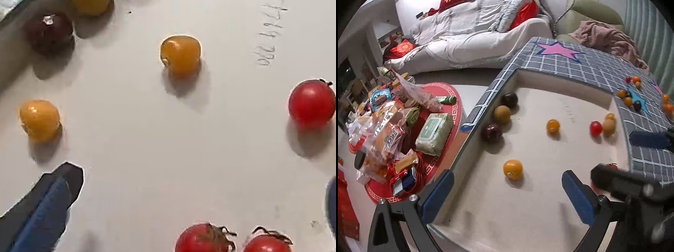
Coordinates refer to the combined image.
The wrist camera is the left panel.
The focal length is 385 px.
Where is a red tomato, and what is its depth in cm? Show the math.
Pixel: (311, 101)
Edges: (312, 78), (312, 131)
Span in the image = 131 - 78 = 53 px
Actual span ≈ 2.4 cm
Depth = focal length · actual span / span in the image = 385 · 2.4 / 53 = 17.4 cm
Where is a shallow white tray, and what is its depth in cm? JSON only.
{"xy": [330, 25], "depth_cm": 19.9}
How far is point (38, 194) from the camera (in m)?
0.117
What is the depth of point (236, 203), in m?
0.164
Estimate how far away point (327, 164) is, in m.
0.165
